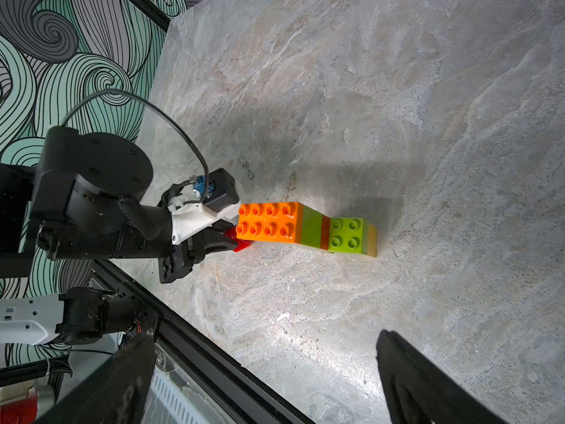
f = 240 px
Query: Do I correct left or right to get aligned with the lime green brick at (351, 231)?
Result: right
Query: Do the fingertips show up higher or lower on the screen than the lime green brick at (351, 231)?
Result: lower
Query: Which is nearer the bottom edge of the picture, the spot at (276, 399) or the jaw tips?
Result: the spot at (276, 399)
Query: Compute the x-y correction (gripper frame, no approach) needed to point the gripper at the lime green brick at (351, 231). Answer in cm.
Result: 8.4 centimeters to the right, 3.0 centimeters down
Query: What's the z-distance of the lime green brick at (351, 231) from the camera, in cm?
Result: 22.4 centimeters
